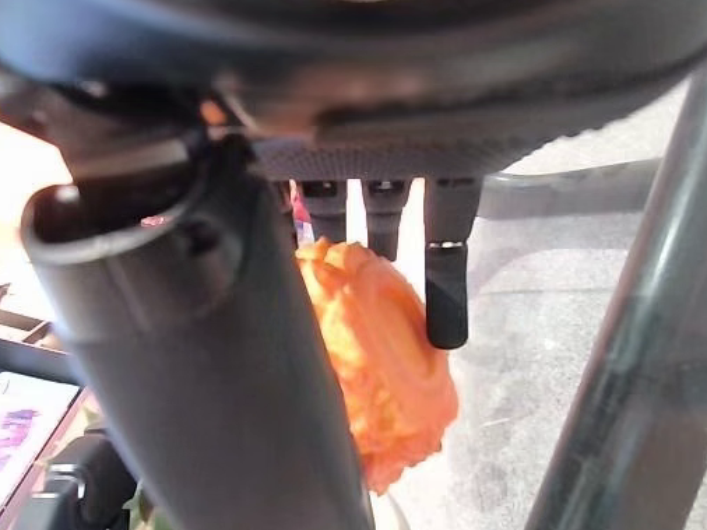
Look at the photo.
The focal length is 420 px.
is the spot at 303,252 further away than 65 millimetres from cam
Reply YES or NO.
YES.
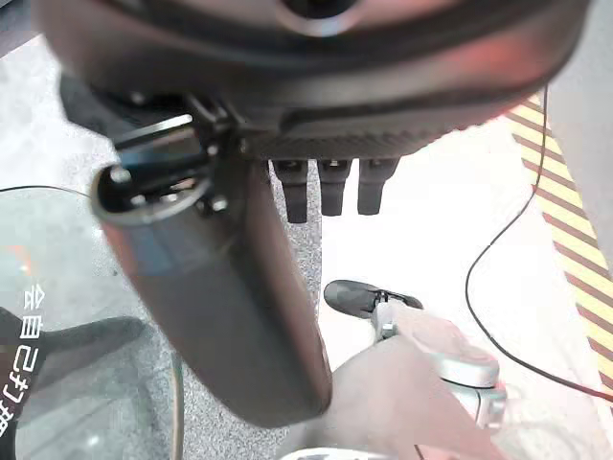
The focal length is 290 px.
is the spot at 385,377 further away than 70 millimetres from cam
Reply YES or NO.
YES.
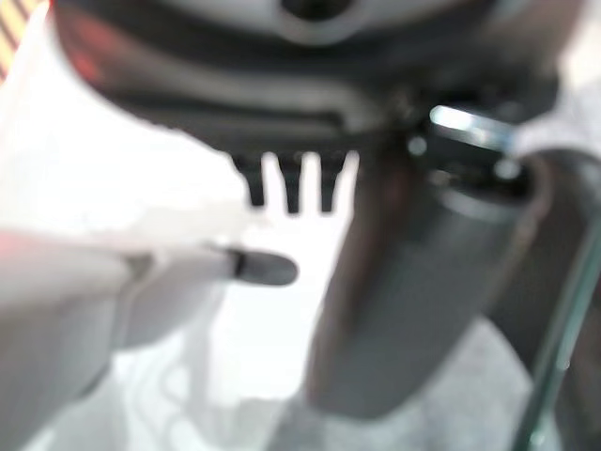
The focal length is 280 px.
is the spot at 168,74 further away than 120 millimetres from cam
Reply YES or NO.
NO.
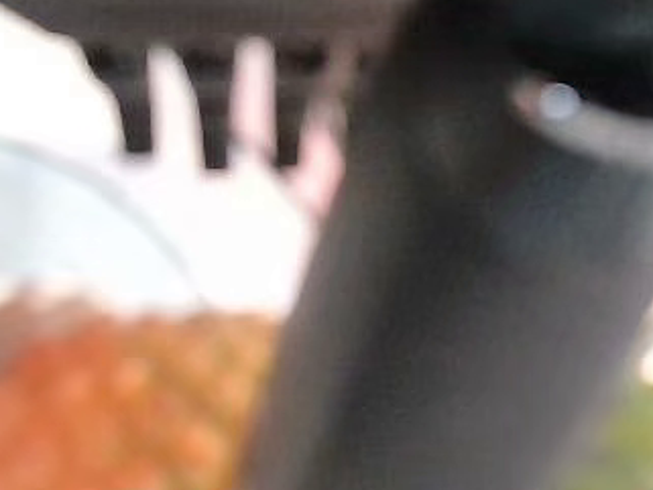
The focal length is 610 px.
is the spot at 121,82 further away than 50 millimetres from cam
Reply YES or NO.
YES.
